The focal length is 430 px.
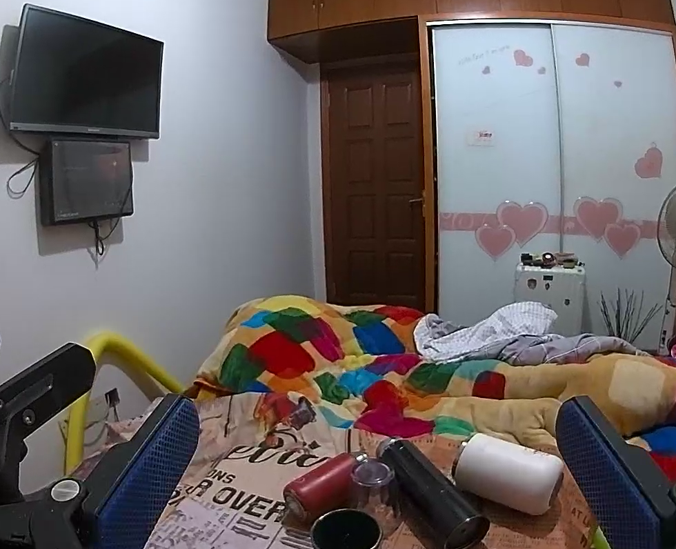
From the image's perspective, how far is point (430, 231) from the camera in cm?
236.2

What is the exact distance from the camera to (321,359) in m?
1.138

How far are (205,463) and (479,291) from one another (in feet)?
6.264

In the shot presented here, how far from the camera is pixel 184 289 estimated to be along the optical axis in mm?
1962

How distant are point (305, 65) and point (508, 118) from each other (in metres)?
1.703

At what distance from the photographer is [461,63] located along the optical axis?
7.038 feet

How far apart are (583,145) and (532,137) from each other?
0.963 ft

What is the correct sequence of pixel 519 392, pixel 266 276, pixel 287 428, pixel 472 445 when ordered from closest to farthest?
pixel 472 445 < pixel 287 428 < pixel 519 392 < pixel 266 276

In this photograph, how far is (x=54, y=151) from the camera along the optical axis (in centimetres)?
115.0

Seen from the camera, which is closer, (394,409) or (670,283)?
(394,409)

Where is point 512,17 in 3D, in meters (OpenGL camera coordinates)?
(0.945, 1.455, -1.933)

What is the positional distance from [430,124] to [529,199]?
690 mm

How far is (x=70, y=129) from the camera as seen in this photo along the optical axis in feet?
3.944

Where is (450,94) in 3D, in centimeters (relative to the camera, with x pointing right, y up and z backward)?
(61.8, 102.6, -220.5)

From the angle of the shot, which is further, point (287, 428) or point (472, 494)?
point (287, 428)

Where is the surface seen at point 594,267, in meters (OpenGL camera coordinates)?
(1.405, 0.045, -2.041)

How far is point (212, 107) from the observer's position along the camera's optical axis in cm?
207.1

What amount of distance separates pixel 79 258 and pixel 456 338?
1.353m

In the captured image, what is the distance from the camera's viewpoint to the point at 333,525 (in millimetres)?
401

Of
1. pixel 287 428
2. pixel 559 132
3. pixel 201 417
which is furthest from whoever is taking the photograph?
pixel 559 132

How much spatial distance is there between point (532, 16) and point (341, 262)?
2.211 metres

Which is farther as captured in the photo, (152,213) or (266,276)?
(266,276)

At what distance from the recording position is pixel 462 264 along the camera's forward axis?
2351mm
